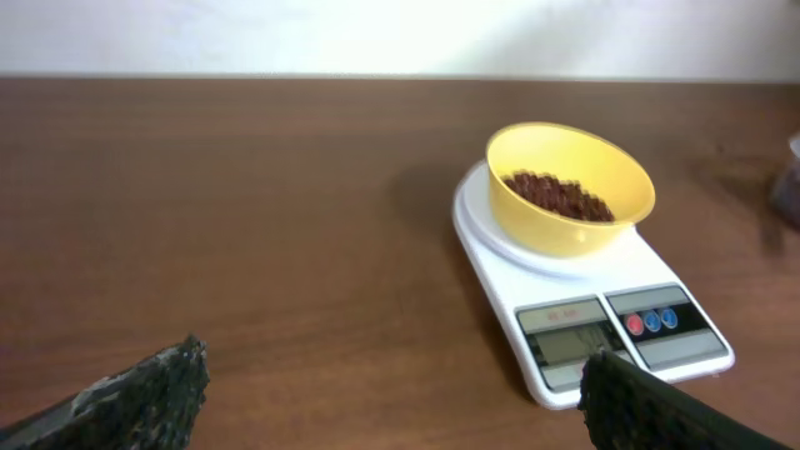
Counting only the direction the gripper points, the pale yellow bowl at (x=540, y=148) is ahead of the jaw tips by 28.1 cm.
To line the gripper up with the white scale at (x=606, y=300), it needs to move 15.0 cm right.
The lateral shift required before the jaws line up with the pale yellow bowl is 12.4 cm right.
